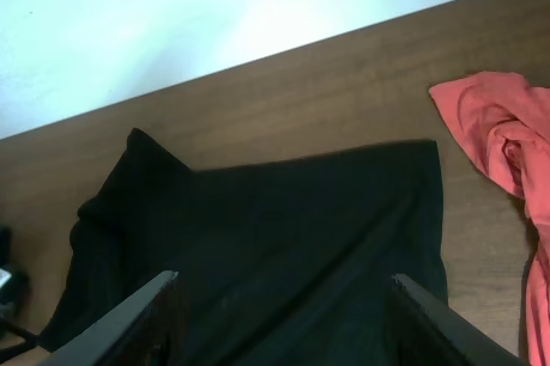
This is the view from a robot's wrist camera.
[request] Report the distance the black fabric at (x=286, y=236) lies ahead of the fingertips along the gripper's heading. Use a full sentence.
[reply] The along-axis distance from the fingertips to the black fabric at (x=286, y=236) works out to 36 cm.
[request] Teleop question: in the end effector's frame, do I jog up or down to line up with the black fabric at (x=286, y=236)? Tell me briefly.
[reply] Shift down.
